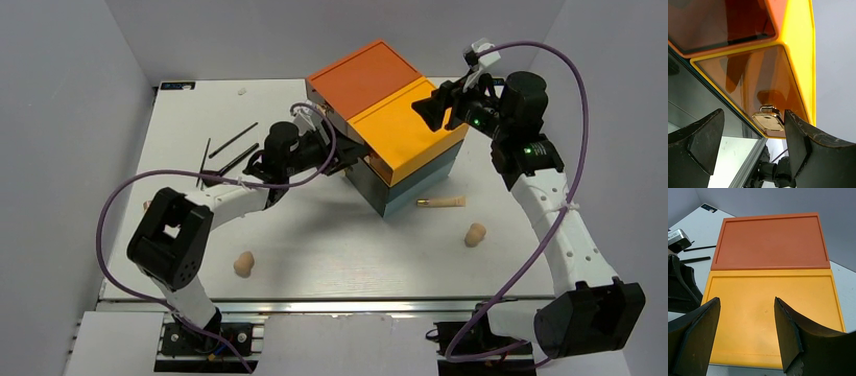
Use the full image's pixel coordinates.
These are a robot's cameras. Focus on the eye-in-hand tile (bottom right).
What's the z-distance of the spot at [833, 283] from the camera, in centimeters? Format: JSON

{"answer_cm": 25.9}

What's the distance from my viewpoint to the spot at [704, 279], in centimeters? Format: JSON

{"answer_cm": 57.5}

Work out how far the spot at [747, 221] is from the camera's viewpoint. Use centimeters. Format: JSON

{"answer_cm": 37.1}

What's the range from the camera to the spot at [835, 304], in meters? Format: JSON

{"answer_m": 0.245}

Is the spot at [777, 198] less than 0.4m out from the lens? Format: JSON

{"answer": false}

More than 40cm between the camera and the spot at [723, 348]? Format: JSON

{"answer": false}

